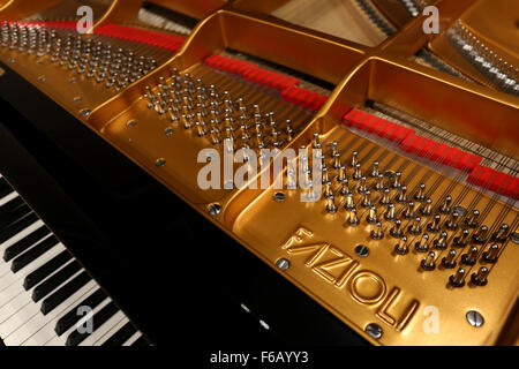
(1) What distance is there between the engraved brand name at (353,278) and the piano key at (46,322)? (in mm)
Solution: 341
(2) What distance is there between the black piano key at (96,324) and the surface at (481,38)? (in mm)
Solution: 623
(3) What distance is there between the surface at (478,173) and the surface at (514,260)? (in mm)
Solution: 106
(4) The engraved brand name vs the surface at (25,160): is the first one nearer the camera?
Solution: Yep
(5) What's the distance from my viewpoint to the piano key at (46,322)? (in mm)
Solution: 578
(6) Which of the surface at (514,260) or the surface at (481,38) is the shorter distance from the camera?
Solution: surface at (514,260)
(7) distance from camera to the surface at (478,173)? (in mm)
Solution: 566
